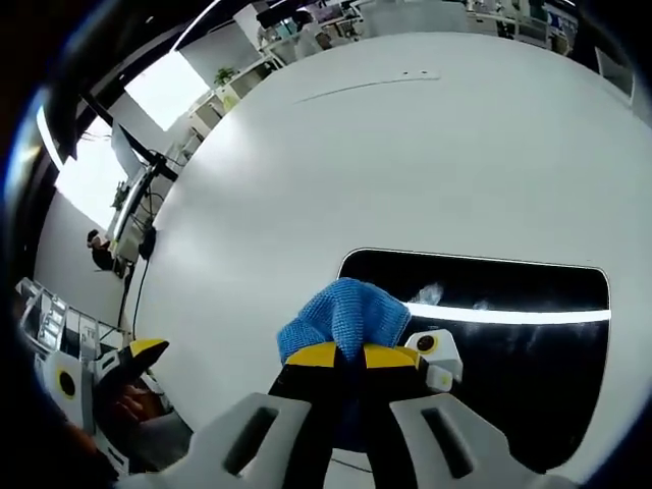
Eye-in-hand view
**Does the point at (225, 90) appear closer to the camera than the cloth located at (341, 316) in this picture?
A) Yes B) No**
B

**In terms of distance from the camera, does the point at (173, 331) exceed the point at (521, 260)?
A) Yes B) No**
A

**Has the point at (167, 300) got more than 10 centimetres of space between it and the camera?
A) No B) Yes**
B

**How far is the point at (225, 90) located from the cloth located at (341, 316)?
A) 810.4 centimetres B) 416.9 centimetres**
B

**How far is the point at (315, 143) from me, looking through this camera?
A) 26.4 centimetres B) 37.5 centimetres C) 53.3 centimetres**
A

**Distance from camera to the point at (465, 239): does it exceed 20 centimetres?
A) Yes B) No**
B

